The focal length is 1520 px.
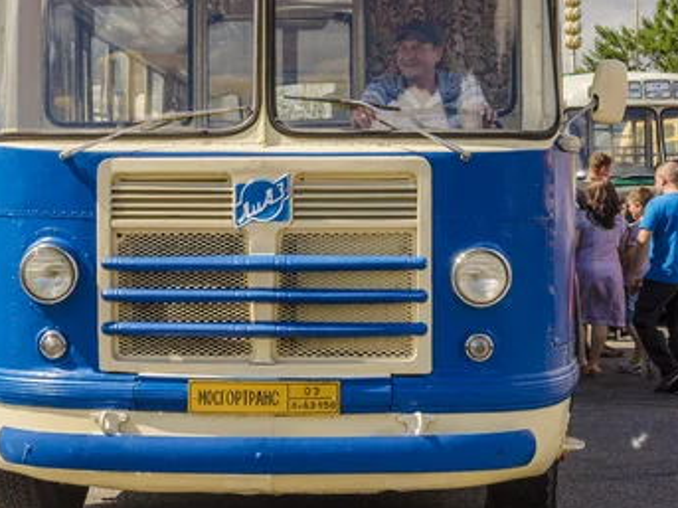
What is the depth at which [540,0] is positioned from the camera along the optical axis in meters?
6.17

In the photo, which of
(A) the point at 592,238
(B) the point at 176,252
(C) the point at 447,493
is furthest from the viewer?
(A) the point at 592,238

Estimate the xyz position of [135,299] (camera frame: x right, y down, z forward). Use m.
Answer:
(-0.77, 0.17, 5.71)

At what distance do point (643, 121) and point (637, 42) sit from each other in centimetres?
3273

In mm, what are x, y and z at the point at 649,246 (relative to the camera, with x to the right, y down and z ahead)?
(2413, -63, 11990)

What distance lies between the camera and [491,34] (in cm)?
610

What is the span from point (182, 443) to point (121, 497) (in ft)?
7.60

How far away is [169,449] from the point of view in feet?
18.5

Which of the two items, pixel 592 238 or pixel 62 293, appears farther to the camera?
pixel 592 238

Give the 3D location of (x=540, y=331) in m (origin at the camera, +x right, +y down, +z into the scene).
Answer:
(0.79, 0.30, 6.00)

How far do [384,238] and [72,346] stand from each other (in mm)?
1264

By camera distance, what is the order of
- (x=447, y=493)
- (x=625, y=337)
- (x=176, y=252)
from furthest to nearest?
(x=625, y=337), (x=447, y=493), (x=176, y=252)

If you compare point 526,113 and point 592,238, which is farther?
point 592,238

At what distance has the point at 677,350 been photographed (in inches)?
479

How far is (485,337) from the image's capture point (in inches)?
230

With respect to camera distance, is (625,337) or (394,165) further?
(625,337)

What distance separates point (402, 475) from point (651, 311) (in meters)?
6.68

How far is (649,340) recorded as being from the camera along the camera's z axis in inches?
472

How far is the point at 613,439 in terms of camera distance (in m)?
9.79

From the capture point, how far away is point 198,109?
5.92 m

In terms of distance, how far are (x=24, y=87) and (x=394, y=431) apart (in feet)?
6.54

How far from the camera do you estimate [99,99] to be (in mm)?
5963

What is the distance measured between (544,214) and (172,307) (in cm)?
150
